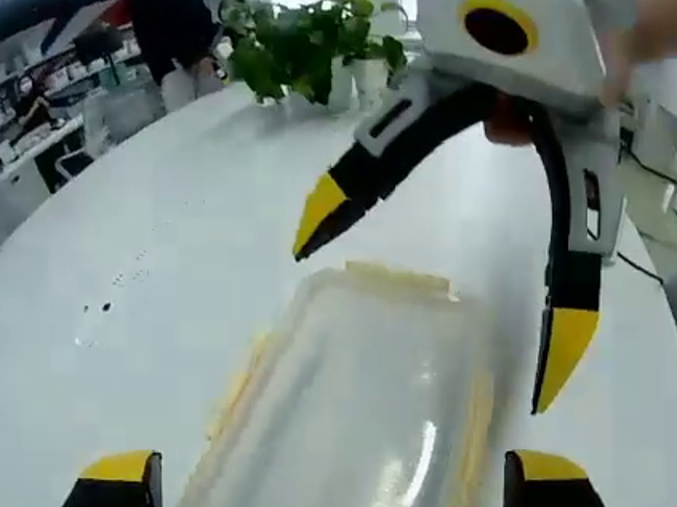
Q1. depth from camera for the spot at (572, 91)
In centimetres, please. Number only.
A1. 9.8

Q2. If you measured from the camera, would the spot at (468, 498) or the potted plant at (301, 50) be closer?
A2. spot at (468, 498)

Q3. Is the camera closer to the spot at (247, 207) than to the spot at (458, 341)?
A3. nope

Q4. Please tell me the depth of the spot at (288, 219) as seen from the camera. In centimetres, please. Number only.
A4. 37.2

Q5. What's the depth of the spot at (332, 95) in this frame (centimetres)? Number only.
A5. 65.2

Q6. Estimate how far from the lens the spot at (594, 467) is. In centimetres, please. Number only.
A6. 13.8

